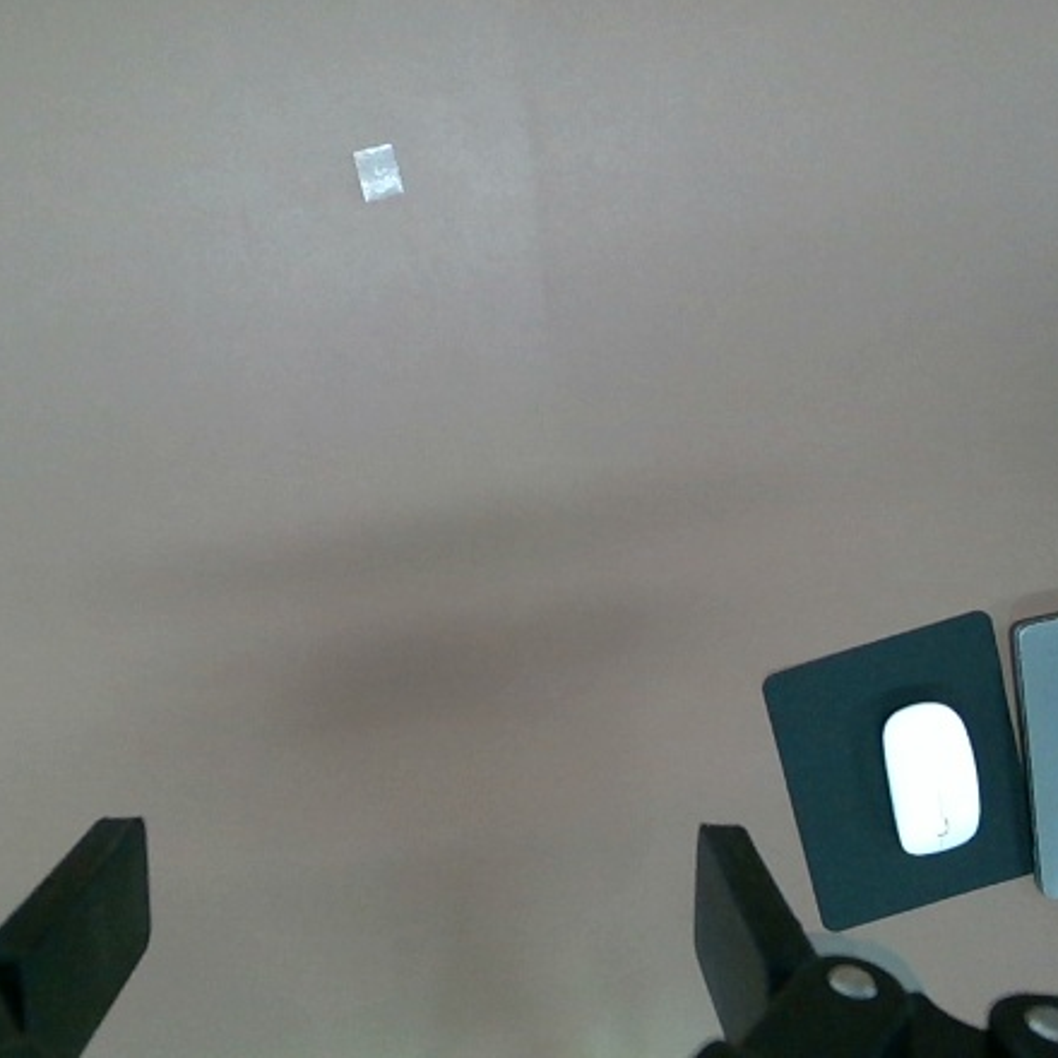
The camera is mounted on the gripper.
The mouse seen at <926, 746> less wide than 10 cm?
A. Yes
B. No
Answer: A. Yes
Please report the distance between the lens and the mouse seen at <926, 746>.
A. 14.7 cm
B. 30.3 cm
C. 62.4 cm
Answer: C. 62.4 cm
